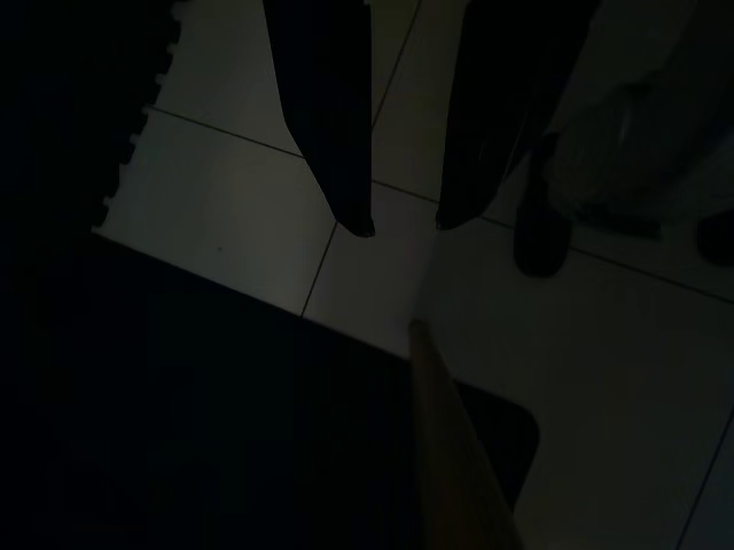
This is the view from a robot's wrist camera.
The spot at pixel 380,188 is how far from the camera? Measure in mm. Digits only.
679

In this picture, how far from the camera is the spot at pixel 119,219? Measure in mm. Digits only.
757

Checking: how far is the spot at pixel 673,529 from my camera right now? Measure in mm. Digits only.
605

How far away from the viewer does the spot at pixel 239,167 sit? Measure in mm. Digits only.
719

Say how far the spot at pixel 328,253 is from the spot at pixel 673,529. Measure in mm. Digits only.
605

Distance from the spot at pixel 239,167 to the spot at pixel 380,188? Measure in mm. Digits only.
228

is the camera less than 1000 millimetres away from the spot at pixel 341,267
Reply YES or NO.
YES

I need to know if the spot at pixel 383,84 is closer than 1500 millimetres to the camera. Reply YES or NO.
YES

